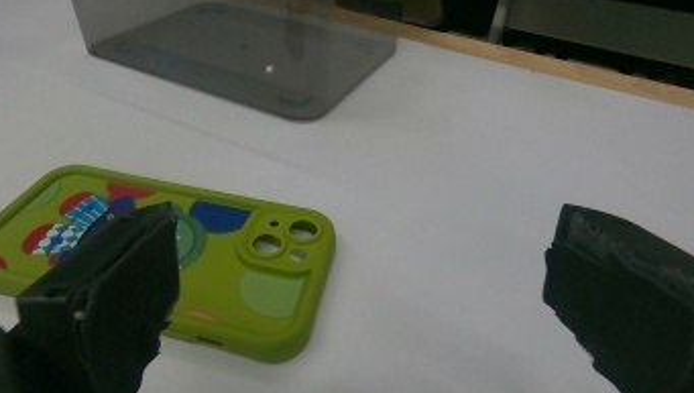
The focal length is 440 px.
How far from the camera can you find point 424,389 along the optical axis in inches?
6.33

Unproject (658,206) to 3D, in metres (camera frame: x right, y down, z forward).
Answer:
(0.172, 0.006, 0.255)

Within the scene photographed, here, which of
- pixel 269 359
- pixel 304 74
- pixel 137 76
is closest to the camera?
pixel 269 359

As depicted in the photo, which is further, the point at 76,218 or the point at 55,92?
the point at 55,92

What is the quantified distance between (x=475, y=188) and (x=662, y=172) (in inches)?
4.89

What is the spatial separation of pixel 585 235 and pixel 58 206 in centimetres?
21.5

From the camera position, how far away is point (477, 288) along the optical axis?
0.20 meters

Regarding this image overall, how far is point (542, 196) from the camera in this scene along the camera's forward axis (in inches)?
10.03

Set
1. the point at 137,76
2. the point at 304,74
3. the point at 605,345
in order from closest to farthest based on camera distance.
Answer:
the point at 605,345 < the point at 304,74 < the point at 137,76

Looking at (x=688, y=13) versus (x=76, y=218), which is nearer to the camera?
(x=76, y=218)

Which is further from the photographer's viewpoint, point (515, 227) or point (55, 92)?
point (55, 92)

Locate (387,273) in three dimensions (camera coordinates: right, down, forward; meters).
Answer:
(0.018, 0.035, 0.202)

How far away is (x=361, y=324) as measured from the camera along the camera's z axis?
0.18 m

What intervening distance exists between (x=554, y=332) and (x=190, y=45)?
0.897 ft

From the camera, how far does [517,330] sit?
184 millimetres

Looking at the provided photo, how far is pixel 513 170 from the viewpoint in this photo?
0.893 feet

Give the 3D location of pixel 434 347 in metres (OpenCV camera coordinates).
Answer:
(0.034, 0.059, 0.175)

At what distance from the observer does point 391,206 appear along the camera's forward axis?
0.779 ft

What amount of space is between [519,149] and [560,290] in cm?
21.8

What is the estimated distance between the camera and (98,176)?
0.719 feet

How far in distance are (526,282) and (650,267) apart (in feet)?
0.47

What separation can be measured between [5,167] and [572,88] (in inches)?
15.79

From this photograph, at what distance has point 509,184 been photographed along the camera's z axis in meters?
0.26
